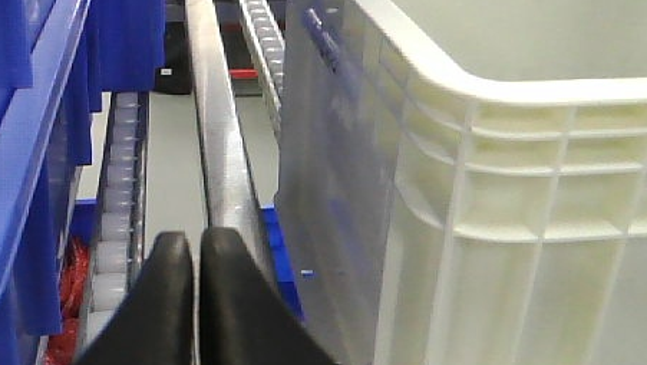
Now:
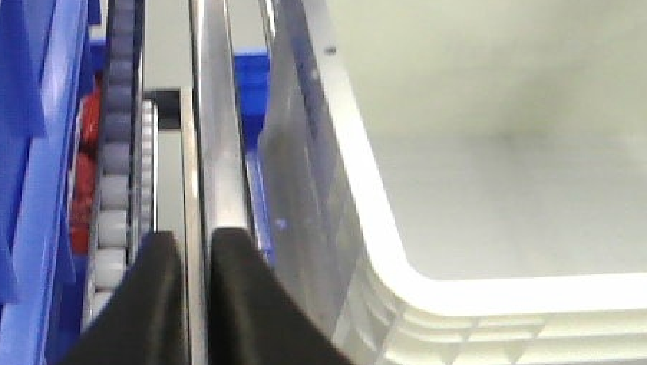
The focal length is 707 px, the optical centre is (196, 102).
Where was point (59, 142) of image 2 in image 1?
[46, 92]
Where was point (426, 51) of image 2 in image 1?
hidden
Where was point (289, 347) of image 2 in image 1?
on the gripper
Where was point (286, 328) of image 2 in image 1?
on the gripper
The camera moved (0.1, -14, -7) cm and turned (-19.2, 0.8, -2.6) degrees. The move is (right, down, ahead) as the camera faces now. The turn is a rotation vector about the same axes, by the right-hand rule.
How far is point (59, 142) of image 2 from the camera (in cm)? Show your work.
Same point in image 1: (46, 92)
Lens distortion: small
Corrected for the turn = (46, 92) rotated by (19.2, -0.8, 2.6) degrees = (32, -164)
Shift in y = -164 - 142 = -306 px
Pixels from centre = -164 - 102 = -266 px
Depth = (focal length * move down - pixels from centre * move ahead) / shift = (707 * (-14) - (-266) * (-7)) / (-306) = (-9898 - 1862) / (-306) = -11760 / (-306) = 38.4 cm
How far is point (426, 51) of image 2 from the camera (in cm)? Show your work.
Same point in image 1: hidden, so can't triangulate
Estimated depth ~ 54.4 cm
